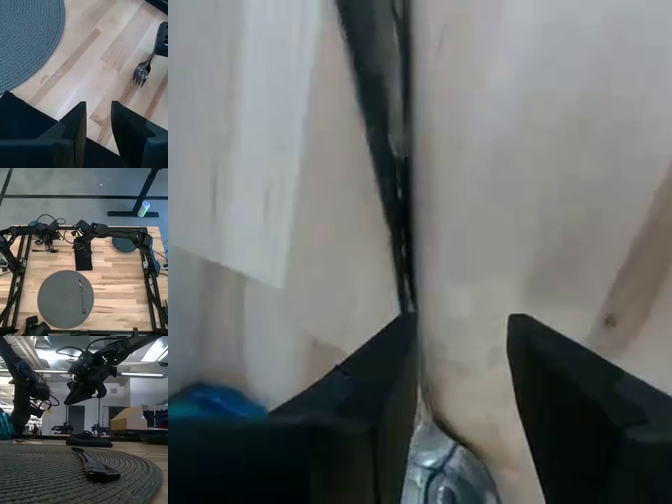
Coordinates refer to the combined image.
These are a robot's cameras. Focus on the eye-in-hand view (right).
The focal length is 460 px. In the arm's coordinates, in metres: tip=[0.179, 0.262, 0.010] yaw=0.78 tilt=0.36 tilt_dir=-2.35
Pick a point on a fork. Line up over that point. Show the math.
Fork: at (445, 480)
Where the gripper would land: (480, 313)
Offset right in the image: about -0.009 m
Offset up in the image: about -0.059 m
Image right, in the arm's axes = (cos(yaw), sin(yaw)) = (cos(0.78), sin(0.78)) = (0.711, 0.703)
Image up, in the arm's axes = (-sin(yaw), cos(yaw)) = (-0.703, 0.711)
Move = offset right * image right + offset up * image up = -0.009 * (0.711, 0.703) + (-0.059) * (-0.703, 0.711) = (0.035, -0.048) m
Target = tip + move = (0.179, 0.262) + (0.035, -0.048) = (0.214, 0.214) m
Length of the move = sqrt(0.035^2 + (-0.048)^2) = 0.059 m
Lined up before the move (within 0.02 m)? 0.059 >= 0.02, so no
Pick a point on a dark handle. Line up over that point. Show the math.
Dark handle: at (383, 168)
Where the gripper would land: (480, 313)
Offset right in the image: about -0.026 m
Offset up in the image: about 0.037 m
Image right, in the arm's axes = (cos(yaw), sin(yaw)) = (cos(0.78), sin(0.78)) = (0.711, 0.703)
Image up, in the arm's axes = (-sin(yaw), cos(yaw)) = (-0.703, 0.711)
Move = offset right * image right + offset up * image up = -0.026 * (0.711, 0.703) + 0.037 * (-0.703, 0.711) = (-0.044, 0.008) m
Target = tip + move = (0.179, 0.262) + (-0.044, 0.008) = (0.135, 0.270) m
Length of the move = sqrt((-0.044)^2 + 0.008^2) = 0.045 m
Lined up before the move (within 0.02 m)? 0.045 >= 0.02, so no
